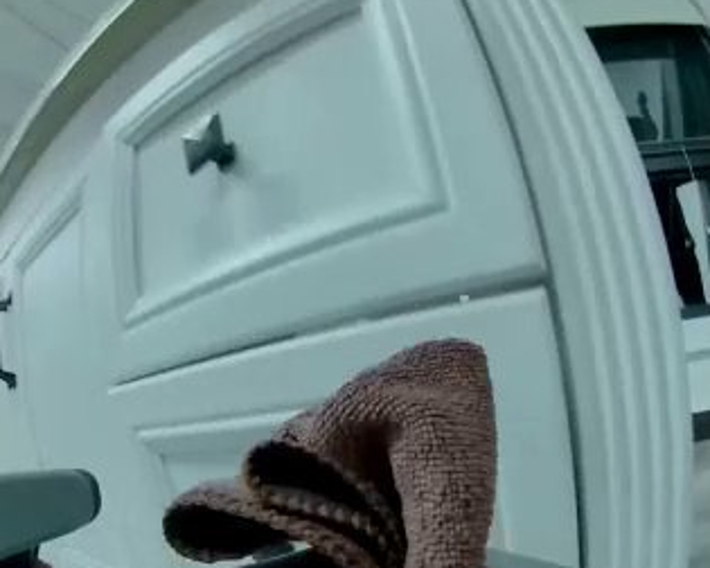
Question: Which is the far one, the point at (663, 109) or the point at (393, 379)?
Answer: point at (663, 109)

Question: Distance between the point at (382, 95) and the point at (515, 305) please
(in millimeters)
Answer: 121

Question: Which has more distance from the camera: the point at (260, 377) or the point at (515, 305)?
Answer: point at (260, 377)

Question: The point at (235, 278) is how far from the camera in millimeters?
Answer: 184

